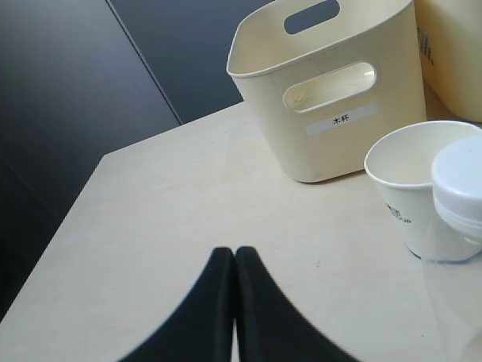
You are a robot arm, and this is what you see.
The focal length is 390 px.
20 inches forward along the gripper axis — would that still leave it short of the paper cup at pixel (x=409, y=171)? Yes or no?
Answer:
No.
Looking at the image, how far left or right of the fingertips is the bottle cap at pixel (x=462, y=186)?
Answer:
0.103 meters to the right.
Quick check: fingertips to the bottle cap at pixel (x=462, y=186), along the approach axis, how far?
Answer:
0.063 meters.
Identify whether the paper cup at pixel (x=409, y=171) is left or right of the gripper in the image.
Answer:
Right.
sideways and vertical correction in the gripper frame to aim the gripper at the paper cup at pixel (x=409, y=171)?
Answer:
0.141 meters to the right, then 0.036 meters down.
